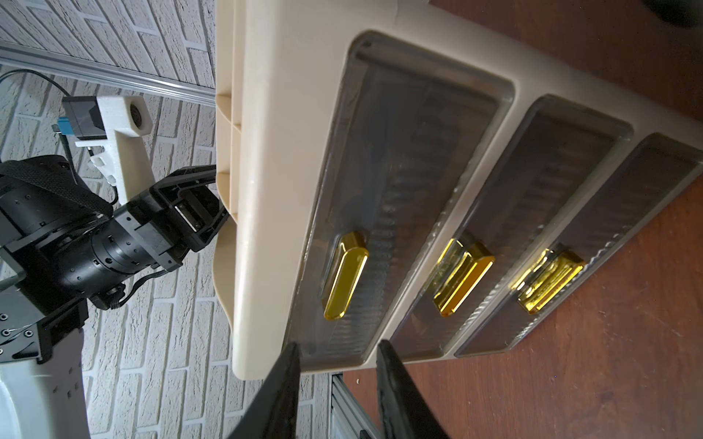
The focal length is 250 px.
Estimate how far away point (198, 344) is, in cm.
60.6
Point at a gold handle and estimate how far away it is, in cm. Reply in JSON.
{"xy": [350, 253], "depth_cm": 11.3}
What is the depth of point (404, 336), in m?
0.169
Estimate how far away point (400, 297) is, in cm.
14.6
